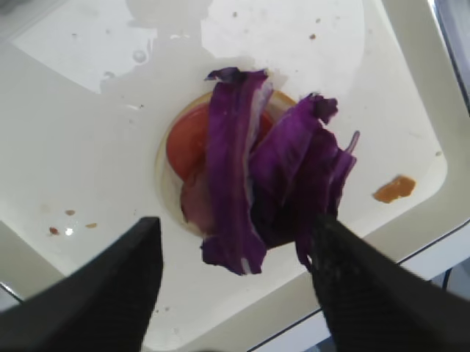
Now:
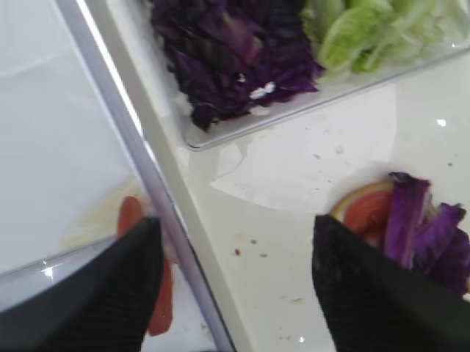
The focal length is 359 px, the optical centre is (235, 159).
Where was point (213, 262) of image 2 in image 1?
[29, 249]
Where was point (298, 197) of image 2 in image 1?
[107, 139]
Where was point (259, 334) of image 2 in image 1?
hidden
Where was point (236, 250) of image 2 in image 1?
[53, 228]
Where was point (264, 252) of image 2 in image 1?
[93, 220]
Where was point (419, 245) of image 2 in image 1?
[263, 168]
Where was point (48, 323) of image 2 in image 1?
on the gripper
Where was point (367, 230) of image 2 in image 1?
[196, 163]
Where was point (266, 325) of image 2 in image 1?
hidden
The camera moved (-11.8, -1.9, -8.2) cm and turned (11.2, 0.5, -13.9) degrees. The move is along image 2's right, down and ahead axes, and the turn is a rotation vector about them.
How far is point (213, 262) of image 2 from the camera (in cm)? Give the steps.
In image 1: (29, 249)
Lens distortion: small
Corrected for the turn = (29, 249) rotated by (-11.2, -0.5, 13.9) degrees = (-12, 271)
Disparity in x = -12 - 213 = -225 px
Pixels from centre = -12 - 235 = -247 px
Depth = (focal length × move right - pixels from centre × move ahead) / disparity = (359 × (-11.8) - (-247) × (-8.2)) / (-225) = (-4236.2 - 2025.4) / (-225) = -6261.6 / (-225) = 27.8 cm
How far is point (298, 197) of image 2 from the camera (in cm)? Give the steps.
In image 1: (107, 139)
Lens distortion: small
Corrected for the turn = (107, 139) rotated by (-11.2, -0.5, 13.9) degrees = (104, 178)
Disparity in x = 104 - 298 = -194 px
Pixels from centre = 104 - 235 = -131 px
Depth = (focal length × move right - pixels from centre × move ahead) / disparity = (359 × (-11.8) - (-131) × (-8.2)) / (-194) = (-4236.2 - 1074.2) / (-194) = -5310.4 / (-194) = 27.4 cm
